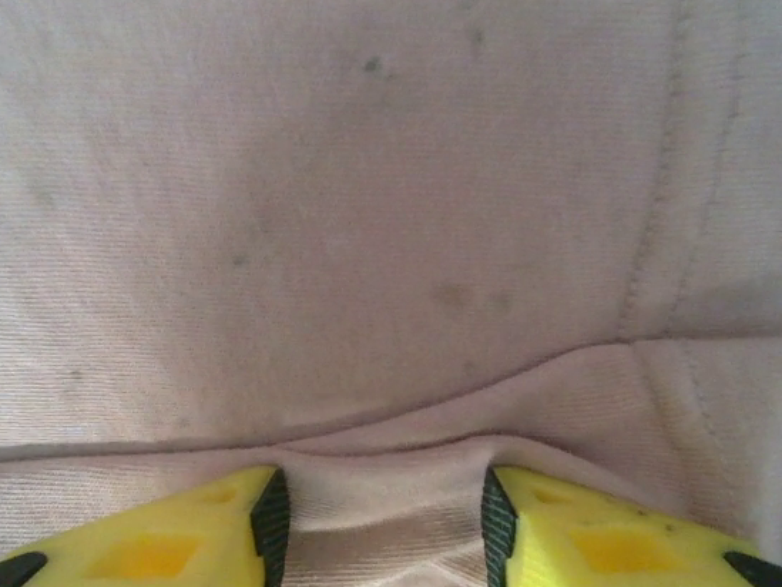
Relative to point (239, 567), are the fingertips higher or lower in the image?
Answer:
Higher.
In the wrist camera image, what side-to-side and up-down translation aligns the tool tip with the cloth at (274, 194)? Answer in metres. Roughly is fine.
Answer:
Left 0.02m; up 0.05m.
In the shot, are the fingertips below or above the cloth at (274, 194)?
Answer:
Below.
